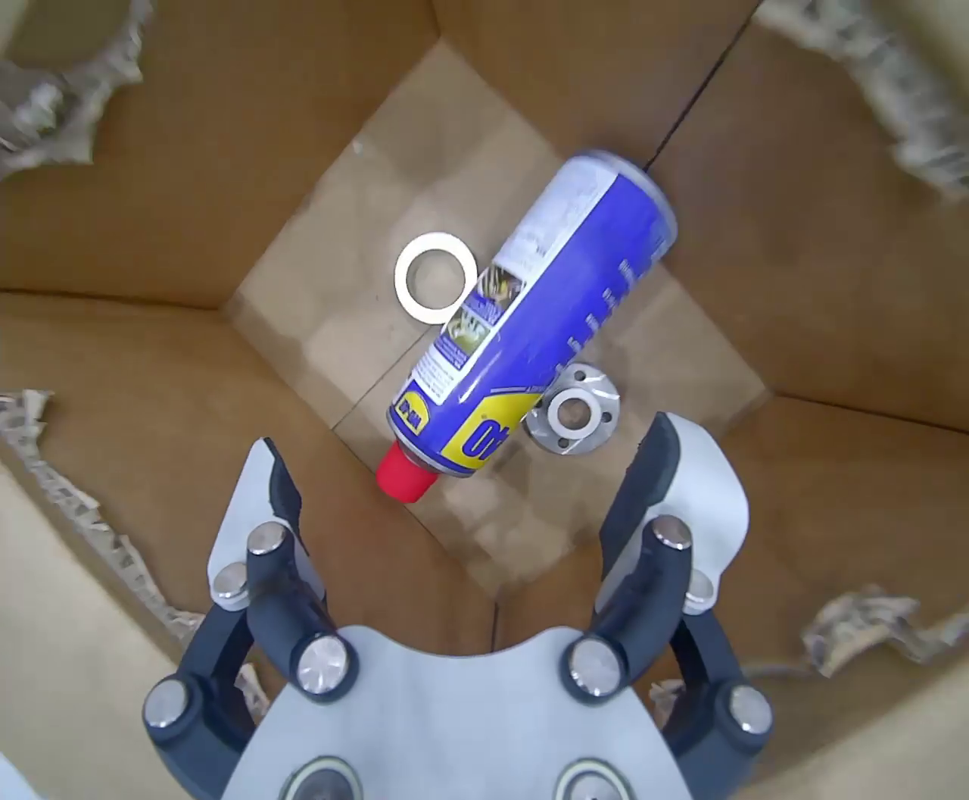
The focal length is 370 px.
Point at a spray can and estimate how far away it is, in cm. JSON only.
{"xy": [529, 325], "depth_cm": 15.9}
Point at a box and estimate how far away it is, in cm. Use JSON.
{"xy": [188, 151], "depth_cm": 15.1}
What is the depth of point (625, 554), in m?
0.081
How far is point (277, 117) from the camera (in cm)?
17.1
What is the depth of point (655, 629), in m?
0.066
